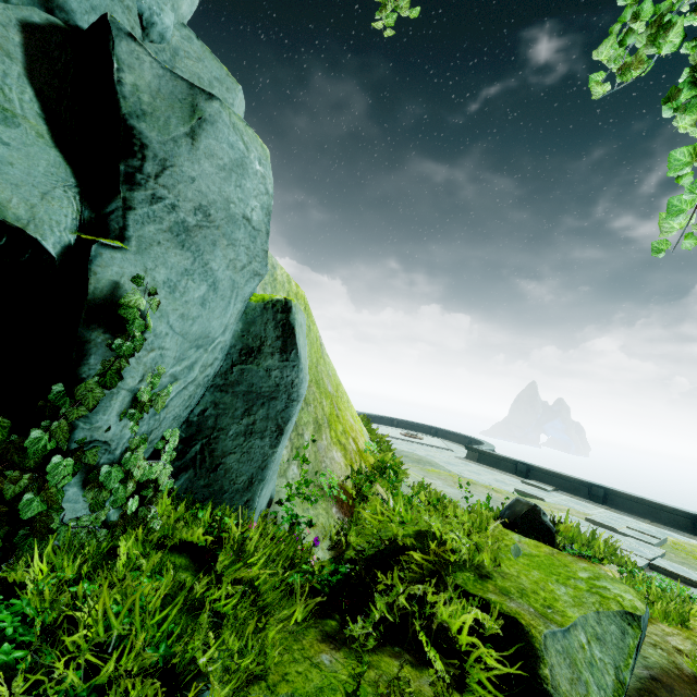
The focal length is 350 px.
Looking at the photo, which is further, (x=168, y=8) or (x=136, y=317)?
(x=168, y=8)

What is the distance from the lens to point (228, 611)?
2592 mm

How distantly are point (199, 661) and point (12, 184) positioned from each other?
3.30 meters

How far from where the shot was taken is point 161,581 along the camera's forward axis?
2463mm

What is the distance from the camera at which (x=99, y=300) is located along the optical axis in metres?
2.63

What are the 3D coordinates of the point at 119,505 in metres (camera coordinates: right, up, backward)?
(-1.95, -1.34, -2.96)

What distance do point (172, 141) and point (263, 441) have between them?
315cm

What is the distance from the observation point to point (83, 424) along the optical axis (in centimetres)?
258

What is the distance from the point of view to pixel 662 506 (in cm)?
1515

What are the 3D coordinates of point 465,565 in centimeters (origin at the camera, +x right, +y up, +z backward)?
(117, -218, -349)

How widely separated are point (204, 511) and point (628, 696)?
3920 millimetres

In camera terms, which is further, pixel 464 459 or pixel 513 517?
pixel 464 459

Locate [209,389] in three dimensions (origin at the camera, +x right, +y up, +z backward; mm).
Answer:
(-1558, -458, -3910)

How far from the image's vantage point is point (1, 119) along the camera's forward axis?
237cm

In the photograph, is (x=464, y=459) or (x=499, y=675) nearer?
(x=499, y=675)

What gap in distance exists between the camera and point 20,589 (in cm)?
215

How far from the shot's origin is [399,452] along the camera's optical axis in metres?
17.0

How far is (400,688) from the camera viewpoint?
7.12 ft

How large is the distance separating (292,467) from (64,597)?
340 cm

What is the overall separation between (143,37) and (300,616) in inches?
223

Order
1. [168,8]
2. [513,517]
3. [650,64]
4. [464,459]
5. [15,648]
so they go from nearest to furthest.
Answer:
[15,648] < [650,64] < [168,8] < [513,517] < [464,459]

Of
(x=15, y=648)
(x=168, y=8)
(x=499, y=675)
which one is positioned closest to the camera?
(x=15, y=648)

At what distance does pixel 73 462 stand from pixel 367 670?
8.75ft
